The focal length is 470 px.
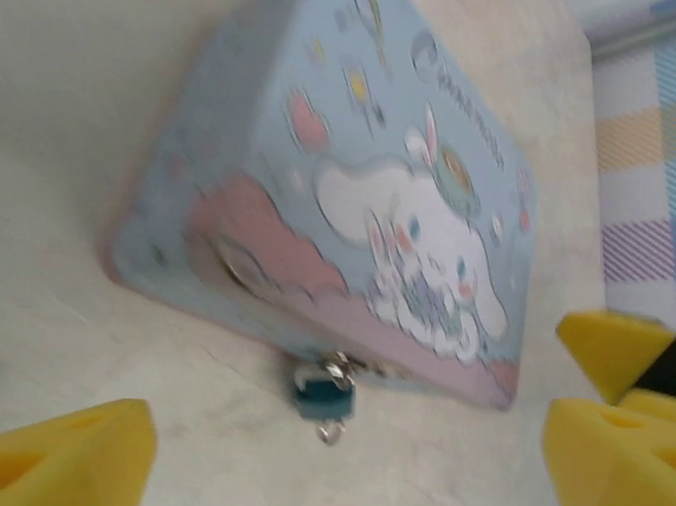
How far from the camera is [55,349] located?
145 mm

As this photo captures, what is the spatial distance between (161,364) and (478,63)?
354mm

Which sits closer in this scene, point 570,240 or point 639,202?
point 570,240

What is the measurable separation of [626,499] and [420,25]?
0.165 meters

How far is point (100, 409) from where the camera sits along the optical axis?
85mm

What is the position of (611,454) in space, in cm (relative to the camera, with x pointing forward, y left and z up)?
(7.1, -4.2, -3.1)

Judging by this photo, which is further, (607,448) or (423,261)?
(423,261)

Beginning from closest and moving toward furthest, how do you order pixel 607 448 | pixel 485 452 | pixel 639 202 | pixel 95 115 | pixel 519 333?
pixel 607 448
pixel 95 115
pixel 519 333
pixel 485 452
pixel 639 202

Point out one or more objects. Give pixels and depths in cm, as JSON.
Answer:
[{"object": "tiny dark bluish padlock", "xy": [324, 396], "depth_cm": 19.4}]

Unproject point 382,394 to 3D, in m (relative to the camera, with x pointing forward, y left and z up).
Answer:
(0.260, -0.025, -0.079)

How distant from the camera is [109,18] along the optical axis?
16.5 cm

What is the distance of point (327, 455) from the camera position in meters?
0.225

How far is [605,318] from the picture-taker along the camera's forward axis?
0.268 meters

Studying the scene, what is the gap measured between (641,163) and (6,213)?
801 mm

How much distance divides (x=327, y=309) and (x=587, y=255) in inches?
21.98

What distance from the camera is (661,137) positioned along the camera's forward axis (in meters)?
0.684

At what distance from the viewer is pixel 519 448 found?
0.386 metres

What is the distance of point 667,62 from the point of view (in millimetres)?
694
